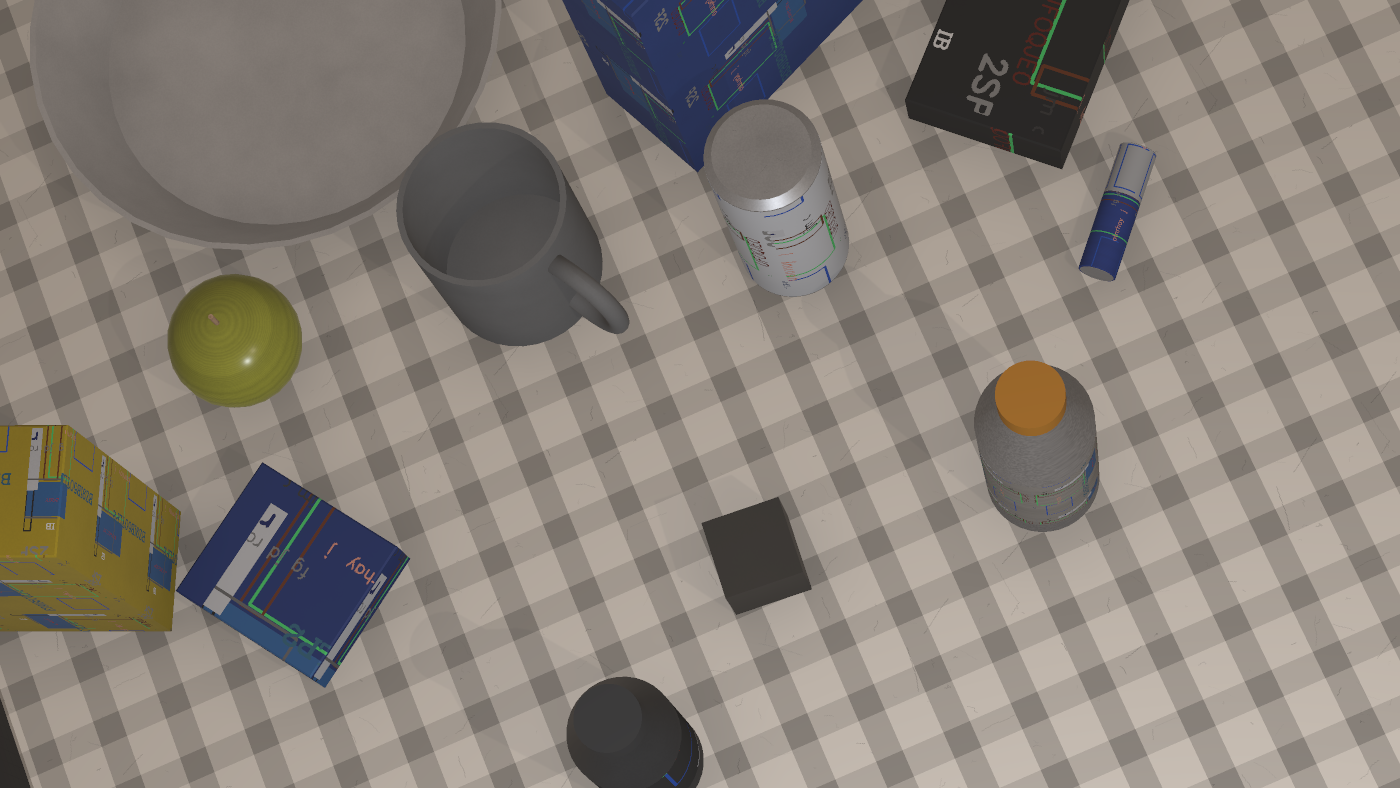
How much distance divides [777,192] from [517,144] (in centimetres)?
14.9

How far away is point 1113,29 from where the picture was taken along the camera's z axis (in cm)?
148.4

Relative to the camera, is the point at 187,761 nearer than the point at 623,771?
No

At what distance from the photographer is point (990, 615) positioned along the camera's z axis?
1429 mm

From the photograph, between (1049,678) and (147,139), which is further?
(147,139)

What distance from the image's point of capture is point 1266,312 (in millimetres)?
1449

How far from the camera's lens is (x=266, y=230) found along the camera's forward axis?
151.6cm

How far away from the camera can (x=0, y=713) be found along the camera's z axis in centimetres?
214.9

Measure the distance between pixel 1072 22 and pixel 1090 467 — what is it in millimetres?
233

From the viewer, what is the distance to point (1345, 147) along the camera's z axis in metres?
1.465

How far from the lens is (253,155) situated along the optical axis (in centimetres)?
154.2

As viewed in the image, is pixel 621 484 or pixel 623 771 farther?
pixel 621 484

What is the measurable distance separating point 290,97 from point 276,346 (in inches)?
5.93

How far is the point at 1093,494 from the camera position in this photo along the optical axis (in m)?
1.425

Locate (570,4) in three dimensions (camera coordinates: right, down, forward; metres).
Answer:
(-0.059, -0.178, 1.407)

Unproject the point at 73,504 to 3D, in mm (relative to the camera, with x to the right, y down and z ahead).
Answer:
(-275, 49, 1350)

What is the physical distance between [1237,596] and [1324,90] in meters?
0.252
